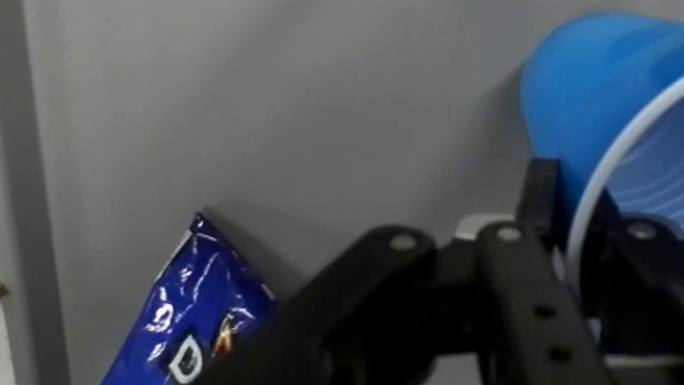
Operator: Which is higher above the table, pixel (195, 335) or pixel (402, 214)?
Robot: Pixel (195, 335).
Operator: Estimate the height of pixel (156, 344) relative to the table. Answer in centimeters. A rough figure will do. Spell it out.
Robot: Three centimetres.
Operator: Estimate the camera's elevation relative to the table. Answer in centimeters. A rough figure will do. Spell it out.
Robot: Twenty-nine centimetres.
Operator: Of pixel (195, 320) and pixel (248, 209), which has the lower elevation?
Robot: Pixel (248, 209).
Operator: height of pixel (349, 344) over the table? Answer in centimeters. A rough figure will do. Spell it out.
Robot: Twenty-one centimetres.
